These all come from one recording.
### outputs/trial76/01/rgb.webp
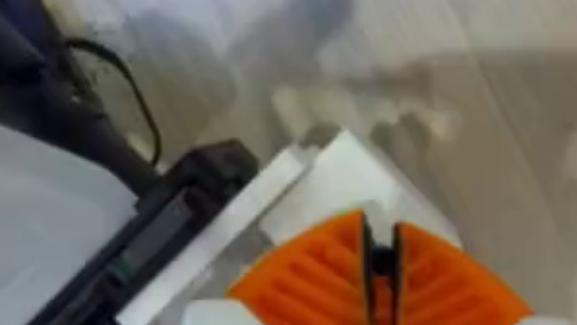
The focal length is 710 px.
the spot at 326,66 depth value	0.383 meters
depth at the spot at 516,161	0.363 meters
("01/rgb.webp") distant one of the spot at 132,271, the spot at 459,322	the spot at 132,271
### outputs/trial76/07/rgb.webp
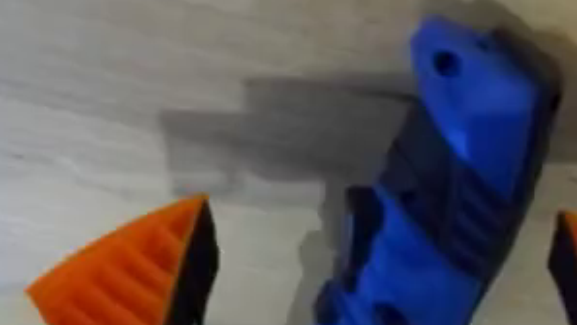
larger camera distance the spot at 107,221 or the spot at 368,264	the spot at 107,221
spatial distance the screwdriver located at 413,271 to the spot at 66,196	0.124 meters
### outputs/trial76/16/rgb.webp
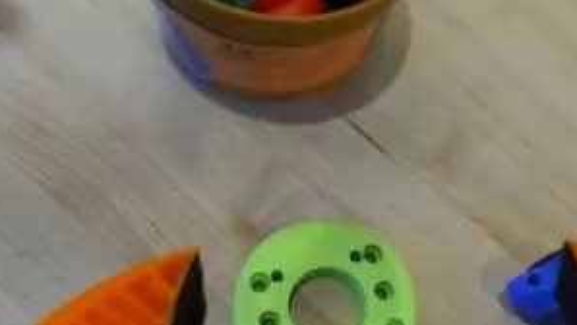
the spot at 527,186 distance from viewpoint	0.390 meters
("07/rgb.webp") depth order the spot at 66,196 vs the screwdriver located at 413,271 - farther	the spot at 66,196
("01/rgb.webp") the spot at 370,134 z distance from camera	0.380 meters
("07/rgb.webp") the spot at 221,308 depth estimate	0.275 meters
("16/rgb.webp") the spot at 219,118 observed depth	0.389 meters
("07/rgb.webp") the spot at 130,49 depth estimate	0.230 meters
